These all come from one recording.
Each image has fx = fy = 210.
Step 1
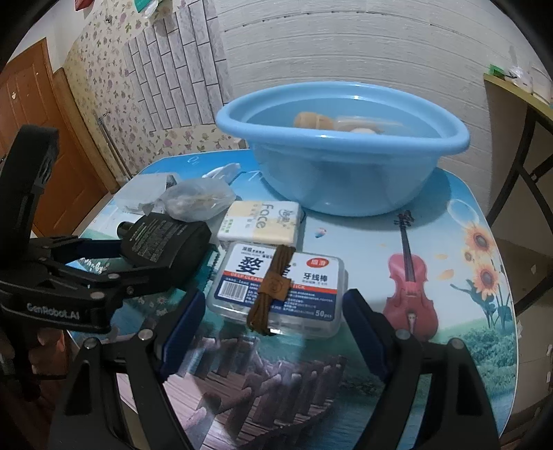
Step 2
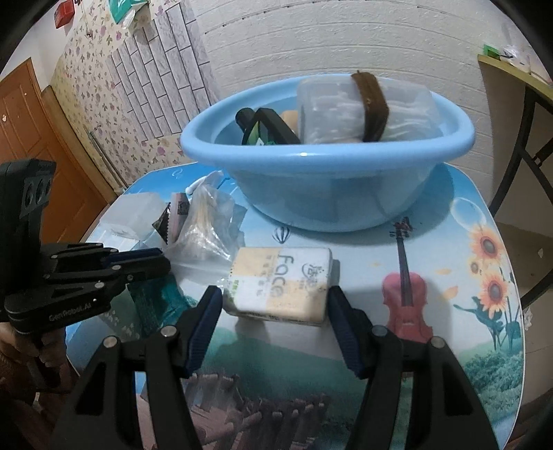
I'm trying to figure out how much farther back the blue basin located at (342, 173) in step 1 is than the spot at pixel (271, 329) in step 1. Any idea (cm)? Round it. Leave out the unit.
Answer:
3
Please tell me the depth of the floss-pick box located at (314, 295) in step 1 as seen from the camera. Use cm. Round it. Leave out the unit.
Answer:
11
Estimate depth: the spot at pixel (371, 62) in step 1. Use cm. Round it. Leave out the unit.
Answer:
43
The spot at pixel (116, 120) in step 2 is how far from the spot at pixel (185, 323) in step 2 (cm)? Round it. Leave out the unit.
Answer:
142
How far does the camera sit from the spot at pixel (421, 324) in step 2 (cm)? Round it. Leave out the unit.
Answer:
10
